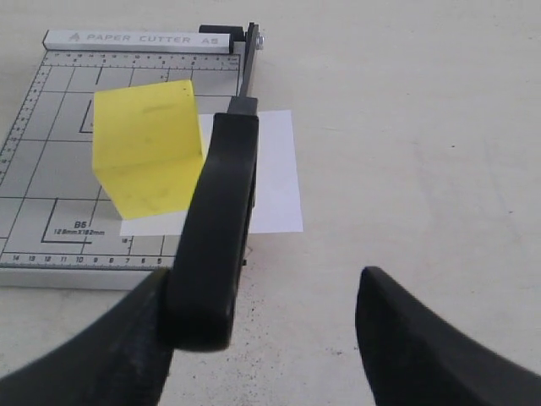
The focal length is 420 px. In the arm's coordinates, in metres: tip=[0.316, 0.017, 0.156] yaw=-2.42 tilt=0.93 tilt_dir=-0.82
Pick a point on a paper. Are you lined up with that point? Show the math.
Paper: at (147, 147)
Where the gripper would land if it went straight down: (269, 381)
Error right in the picture ≈ -0.071 m
Error up in the picture ≈ 0.107 m
Picture right, in the arm's axes = (cos(yaw), sin(yaw)) = (cos(-2.42), sin(-2.42)) = (-0.751, -0.661)
Picture up, in the arm's axes = (-sin(yaw), cos(yaw)) = (0.661, -0.751)
Move = error right × picture right + error up × picture up = -0.071 × (-0.751, -0.661) + 0.107 × (0.661, -0.751) = (0.124, -0.033) m
Goal = tip + move = (0.316, 0.017) + (0.124, -0.033) = (0.440, -0.016) m
Distance to move = √(0.124² + (-0.033)²) = 0.128 m
Lined up (within 0.02 m)? 0.128 ≥ 0.02, so no
